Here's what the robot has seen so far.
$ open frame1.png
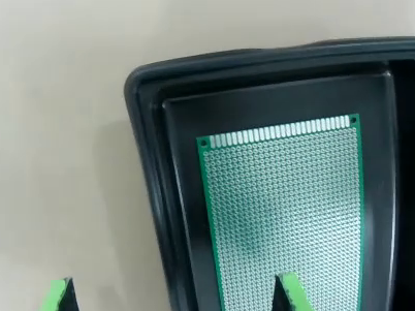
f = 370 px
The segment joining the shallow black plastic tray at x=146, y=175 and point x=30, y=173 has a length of 6.6 centimetres.
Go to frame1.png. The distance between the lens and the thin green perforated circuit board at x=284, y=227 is 17.9 centimetres.
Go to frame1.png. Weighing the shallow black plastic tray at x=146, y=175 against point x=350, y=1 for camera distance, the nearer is the shallow black plastic tray at x=146, y=175.
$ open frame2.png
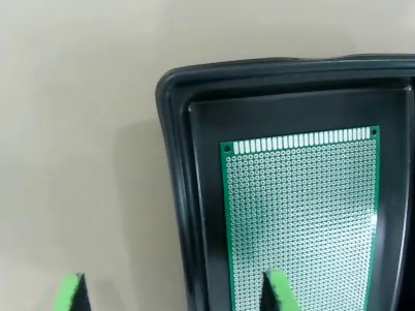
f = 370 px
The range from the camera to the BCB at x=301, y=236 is 17.8 centimetres.
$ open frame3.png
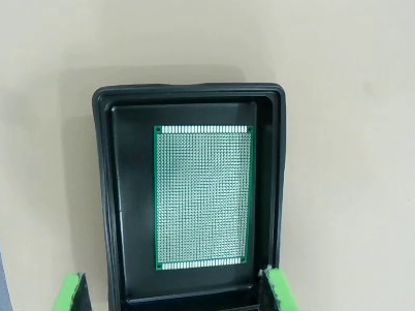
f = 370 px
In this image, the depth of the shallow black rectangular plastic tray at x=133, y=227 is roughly 28.6 centimetres.
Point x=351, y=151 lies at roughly 33.0 centimetres from the camera.
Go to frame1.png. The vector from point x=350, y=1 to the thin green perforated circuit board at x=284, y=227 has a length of 11.7 centimetres.
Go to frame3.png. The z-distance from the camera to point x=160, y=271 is 29.9 centimetres.
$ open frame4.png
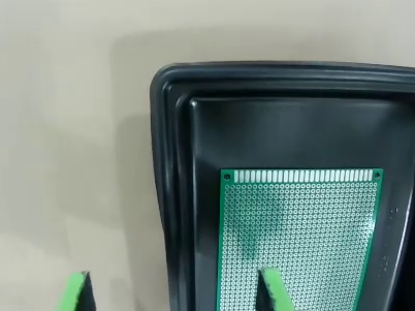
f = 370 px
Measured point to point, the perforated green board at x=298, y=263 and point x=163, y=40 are 12.4 centimetres apart.
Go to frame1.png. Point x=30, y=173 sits 16.1 centimetres from the camera.
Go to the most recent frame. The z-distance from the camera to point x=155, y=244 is 17.3 centimetres.
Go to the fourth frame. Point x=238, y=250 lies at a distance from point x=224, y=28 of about 10.2 centimetres.
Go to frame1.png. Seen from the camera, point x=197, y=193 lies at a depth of 17.1 centimetres.
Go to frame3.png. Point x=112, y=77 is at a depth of 26.7 centimetres.
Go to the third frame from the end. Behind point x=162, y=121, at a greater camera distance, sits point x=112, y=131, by 2.8 centimetres.
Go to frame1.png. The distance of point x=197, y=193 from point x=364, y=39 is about 10.0 centimetres.
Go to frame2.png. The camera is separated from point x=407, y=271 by 18.7 centimetres.
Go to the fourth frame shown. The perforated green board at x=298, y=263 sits 17.8 centimetres from the camera.
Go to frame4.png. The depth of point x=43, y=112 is 15.5 centimetres.
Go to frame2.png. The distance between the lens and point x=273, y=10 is 15.5 centimetres.
